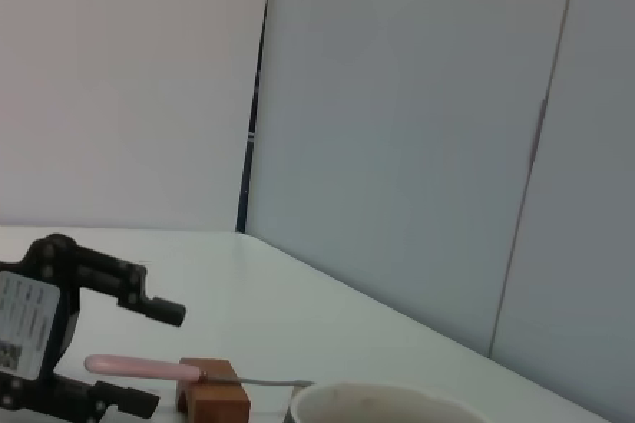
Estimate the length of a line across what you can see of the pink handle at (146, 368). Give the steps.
Physical span ≈ 6.0 cm
Edges: (85, 363), (200, 373)
Span in pixels = √((200 - 85)² + (373 - 363)²) = 115 px
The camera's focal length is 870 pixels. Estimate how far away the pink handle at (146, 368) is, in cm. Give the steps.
Distance = focal length · physical span / span in pixels = 870 · 6.0 / 115 = 45.4 cm
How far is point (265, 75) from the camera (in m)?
0.929
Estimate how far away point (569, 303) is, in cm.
62.8
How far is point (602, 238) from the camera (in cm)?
60.1
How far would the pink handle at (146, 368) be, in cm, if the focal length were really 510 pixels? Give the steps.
Distance = focal length · physical span / span in pixels = 510 · 6.0 / 115 = 26.6 cm
